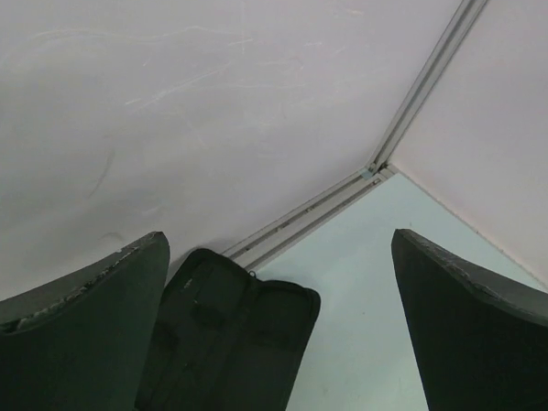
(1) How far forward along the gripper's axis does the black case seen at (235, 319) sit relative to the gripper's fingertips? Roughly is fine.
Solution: roughly 11cm
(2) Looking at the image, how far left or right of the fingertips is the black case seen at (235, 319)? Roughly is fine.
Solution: 6cm to the left
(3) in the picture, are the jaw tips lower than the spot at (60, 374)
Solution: no
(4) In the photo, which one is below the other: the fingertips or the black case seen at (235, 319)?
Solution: the black case seen at (235, 319)
